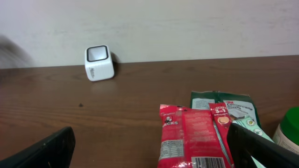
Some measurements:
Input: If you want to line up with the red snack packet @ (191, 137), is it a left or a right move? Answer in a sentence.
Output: From the hand's current position, the red snack packet @ (191, 137) is to the right.
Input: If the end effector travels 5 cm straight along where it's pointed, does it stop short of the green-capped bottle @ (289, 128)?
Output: Yes.
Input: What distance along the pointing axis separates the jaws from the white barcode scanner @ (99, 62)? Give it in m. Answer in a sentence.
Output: Measured along the approach axis, the fingertips are short of the white barcode scanner @ (99, 62) by 0.392 m.
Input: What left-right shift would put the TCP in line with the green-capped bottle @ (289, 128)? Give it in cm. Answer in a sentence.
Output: Measured left/right from the fingertips, the green-capped bottle @ (289, 128) sits 19.2 cm to the right.
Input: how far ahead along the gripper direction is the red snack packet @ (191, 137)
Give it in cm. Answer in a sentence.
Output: Moving straight along its axis, the tool tip reaches the level of the red snack packet @ (191, 137) after 11.5 cm.
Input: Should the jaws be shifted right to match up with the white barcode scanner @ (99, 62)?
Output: No.
